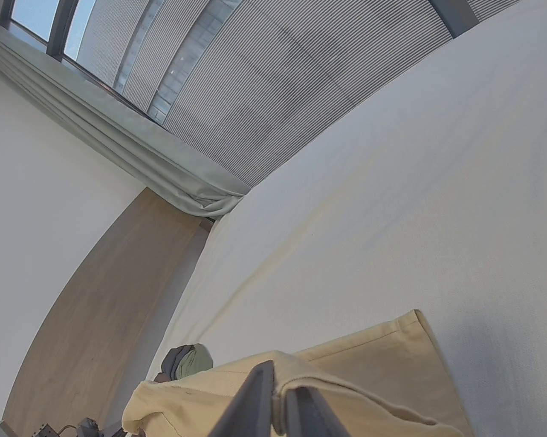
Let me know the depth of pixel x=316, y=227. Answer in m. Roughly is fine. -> 0.45 metres
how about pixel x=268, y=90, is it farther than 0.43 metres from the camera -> Yes
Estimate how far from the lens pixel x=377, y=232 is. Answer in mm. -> 314 millimetres
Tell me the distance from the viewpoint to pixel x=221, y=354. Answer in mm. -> 417 millimetres
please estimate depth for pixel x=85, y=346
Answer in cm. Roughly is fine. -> 62 centimetres
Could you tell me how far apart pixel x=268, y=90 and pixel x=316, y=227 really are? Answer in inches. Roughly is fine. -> 32 inches
